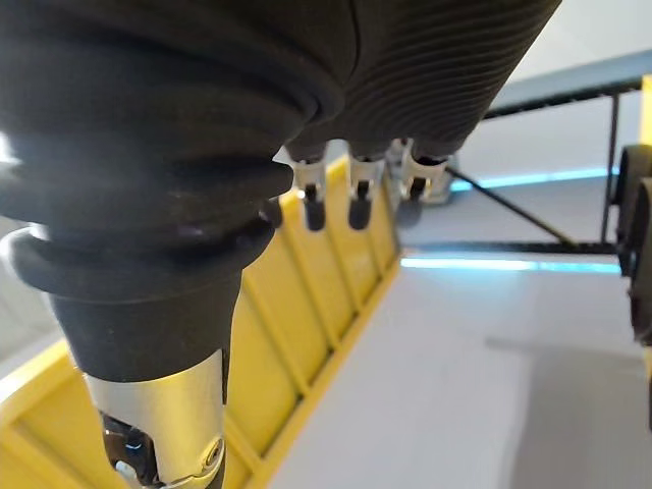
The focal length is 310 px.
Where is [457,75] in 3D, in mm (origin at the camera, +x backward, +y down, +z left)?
(-68, -39, -30)

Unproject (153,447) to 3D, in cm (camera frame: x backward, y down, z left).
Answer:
(-8.0, 5.0, 4.3)

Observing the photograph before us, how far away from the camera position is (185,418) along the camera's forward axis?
80mm

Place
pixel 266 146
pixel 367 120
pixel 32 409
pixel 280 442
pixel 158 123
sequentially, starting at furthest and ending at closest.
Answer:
pixel 280 442 > pixel 32 409 > pixel 367 120 > pixel 266 146 > pixel 158 123

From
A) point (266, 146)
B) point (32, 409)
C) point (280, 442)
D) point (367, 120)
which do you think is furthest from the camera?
point (280, 442)

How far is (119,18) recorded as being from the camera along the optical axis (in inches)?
1.61

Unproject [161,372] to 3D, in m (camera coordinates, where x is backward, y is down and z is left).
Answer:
(-0.069, 0.026, 0.035)

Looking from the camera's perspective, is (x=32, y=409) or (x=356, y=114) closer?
(x=356, y=114)

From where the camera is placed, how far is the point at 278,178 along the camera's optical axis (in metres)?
0.07

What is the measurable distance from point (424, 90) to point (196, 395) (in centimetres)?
9.4

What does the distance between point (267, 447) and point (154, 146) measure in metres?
0.75

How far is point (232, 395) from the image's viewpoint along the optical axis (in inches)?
23.71

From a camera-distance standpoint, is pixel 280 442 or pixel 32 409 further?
pixel 280 442

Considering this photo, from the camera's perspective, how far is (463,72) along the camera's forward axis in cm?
6.7

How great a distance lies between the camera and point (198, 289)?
0.202 feet

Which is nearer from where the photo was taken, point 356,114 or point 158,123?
point 158,123

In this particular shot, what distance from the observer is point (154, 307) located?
0.06 meters

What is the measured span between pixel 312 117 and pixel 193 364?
6.4cm

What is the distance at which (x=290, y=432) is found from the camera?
27.17 inches

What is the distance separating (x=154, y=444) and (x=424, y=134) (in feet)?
0.37

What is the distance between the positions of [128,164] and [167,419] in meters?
0.06

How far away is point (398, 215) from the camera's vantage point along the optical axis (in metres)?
0.16
